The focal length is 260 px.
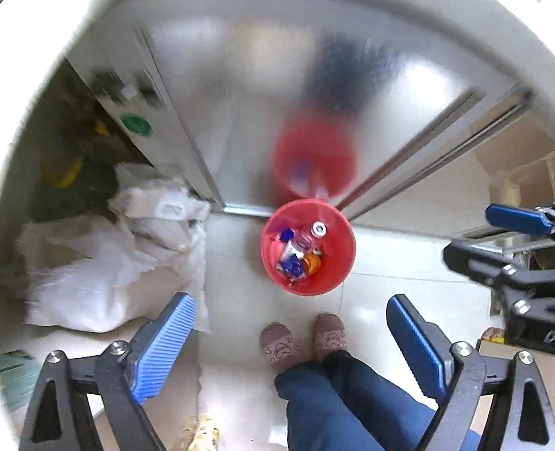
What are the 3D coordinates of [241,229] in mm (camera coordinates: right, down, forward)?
(-117, 13, 808)

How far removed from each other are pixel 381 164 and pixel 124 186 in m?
0.47

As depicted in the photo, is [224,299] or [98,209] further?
[224,299]

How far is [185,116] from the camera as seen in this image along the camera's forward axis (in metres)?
0.29

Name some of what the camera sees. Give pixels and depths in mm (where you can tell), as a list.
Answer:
- pale tiled floor [388,290]: 800 mm
- small clear plastic bottle [315,232]
- frosted metal door [285,83]: 216 mm

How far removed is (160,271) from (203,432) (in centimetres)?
54.6

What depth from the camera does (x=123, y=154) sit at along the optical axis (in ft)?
1.38

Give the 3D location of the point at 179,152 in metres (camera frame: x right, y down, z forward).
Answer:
(-0.161, -0.120, 0.382)

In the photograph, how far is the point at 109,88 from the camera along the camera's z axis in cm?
21.2

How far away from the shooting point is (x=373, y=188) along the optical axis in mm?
457

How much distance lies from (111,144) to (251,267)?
21.52 inches

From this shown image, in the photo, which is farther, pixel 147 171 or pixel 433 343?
pixel 147 171

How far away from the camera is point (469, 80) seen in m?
0.14

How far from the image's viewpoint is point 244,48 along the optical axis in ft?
0.56

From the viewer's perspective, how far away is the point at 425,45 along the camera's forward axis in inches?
4.95

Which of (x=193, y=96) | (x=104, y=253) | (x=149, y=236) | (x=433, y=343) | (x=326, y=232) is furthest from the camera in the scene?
(x=326, y=232)

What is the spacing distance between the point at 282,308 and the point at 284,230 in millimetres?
248

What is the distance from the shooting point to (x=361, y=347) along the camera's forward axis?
76.0cm
